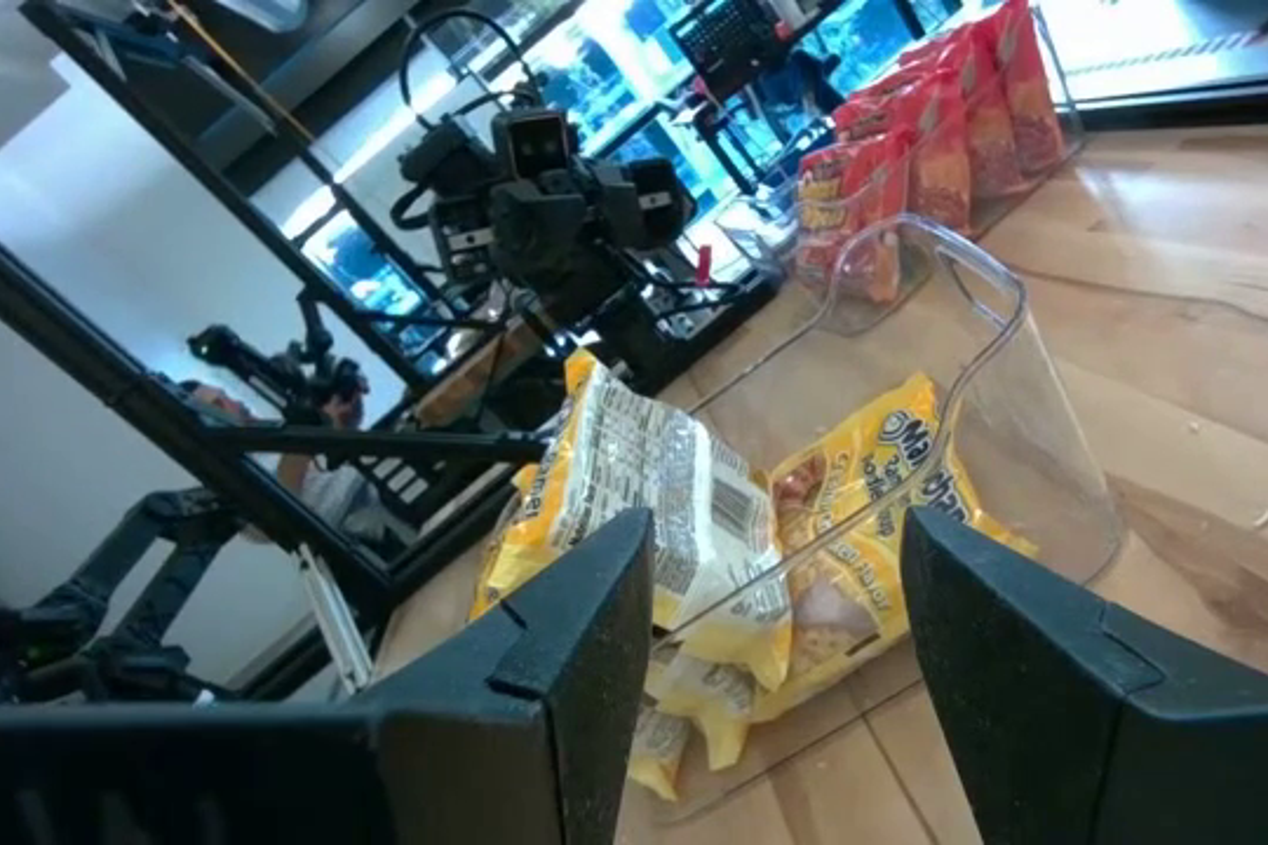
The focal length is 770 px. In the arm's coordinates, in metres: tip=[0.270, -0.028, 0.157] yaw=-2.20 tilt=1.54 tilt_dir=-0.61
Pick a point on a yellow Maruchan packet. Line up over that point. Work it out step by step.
Yellow Maruchan packet: at (663, 731)
Spot straight below the gripper: below the image
Gap right in the image ~ -0.131 m
Gap up in the image ~ 0.144 m
Image right, in the arm's axes = (cos(yaw), sin(yaw)) = (cos(-2.20), sin(-2.20)) = (-0.589, -0.808)
Image up, in the arm's axes = (-sin(yaw), cos(yaw)) = (0.808, -0.589)
Move = gap right * image right + gap up * image up = -0.131 * (-0.589, -0.808) + 0.144 * (0.808, -0.589) = (0.194, 0.021) m
Goal = tip + move = (0.270, -0.028) + (0.194, 0.021) = (0.464, -0.007) m
Distance to move = sqrt(0.194**2 + 0.021**2) = 0.195 m
Already lined up (within 0.02 m)? 0.195 >= 0.02, so no
